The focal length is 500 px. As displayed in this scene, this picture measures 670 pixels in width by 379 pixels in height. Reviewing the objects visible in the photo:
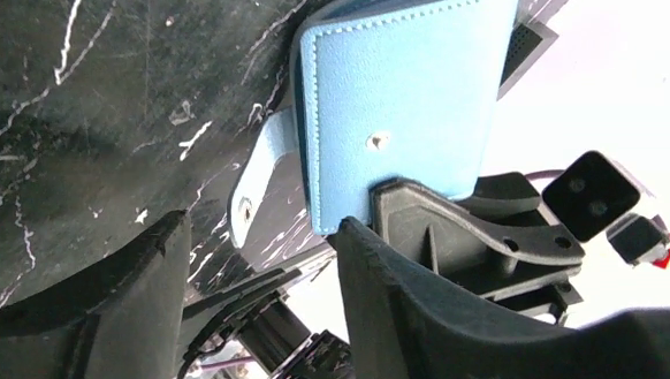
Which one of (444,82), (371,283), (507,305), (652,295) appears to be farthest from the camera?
(652,295)

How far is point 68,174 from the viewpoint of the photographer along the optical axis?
11.2cm

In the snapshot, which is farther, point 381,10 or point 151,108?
point 381,10

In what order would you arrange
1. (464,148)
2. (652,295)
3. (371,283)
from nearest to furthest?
(371,283) → (464,148) → (652,295)

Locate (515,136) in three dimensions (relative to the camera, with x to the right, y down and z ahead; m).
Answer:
(0.243, -0.074, 0.716)

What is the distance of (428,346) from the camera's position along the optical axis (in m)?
0.066

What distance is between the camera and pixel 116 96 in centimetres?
10.6

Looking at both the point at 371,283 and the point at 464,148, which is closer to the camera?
the point at 371,283

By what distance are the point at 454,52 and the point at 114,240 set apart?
0.128 meters

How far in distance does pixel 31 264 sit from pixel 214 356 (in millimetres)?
450

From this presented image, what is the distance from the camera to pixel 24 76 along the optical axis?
81mm

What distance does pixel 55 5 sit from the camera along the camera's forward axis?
76 mm

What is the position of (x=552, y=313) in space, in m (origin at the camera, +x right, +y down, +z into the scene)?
(0.109, 0.063, 0.273)

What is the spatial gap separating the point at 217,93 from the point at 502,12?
9.3cm

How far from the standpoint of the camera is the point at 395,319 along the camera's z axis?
3.22 inches

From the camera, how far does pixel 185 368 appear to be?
474 millimetres

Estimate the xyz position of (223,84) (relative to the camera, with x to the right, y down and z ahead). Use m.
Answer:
(-0.032, -0.030, 0.139)

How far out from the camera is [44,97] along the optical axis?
3.48 inches

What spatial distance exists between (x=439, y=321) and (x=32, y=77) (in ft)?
0.261

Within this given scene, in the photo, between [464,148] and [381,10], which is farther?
[464,148]

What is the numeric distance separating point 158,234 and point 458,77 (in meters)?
0.113

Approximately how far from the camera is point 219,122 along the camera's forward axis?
155 millimetres

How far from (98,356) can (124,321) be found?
0.013m
